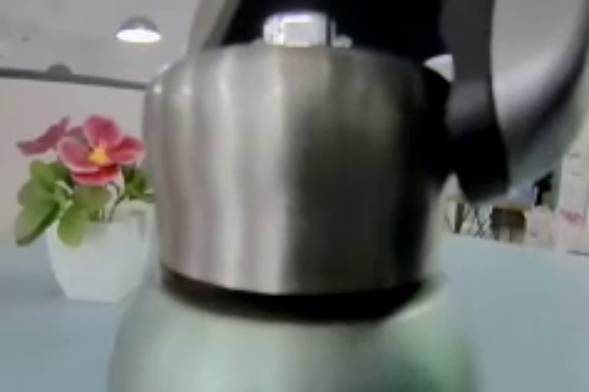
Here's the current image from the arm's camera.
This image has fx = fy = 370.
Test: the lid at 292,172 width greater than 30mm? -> Yes.
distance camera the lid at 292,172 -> 65mm.
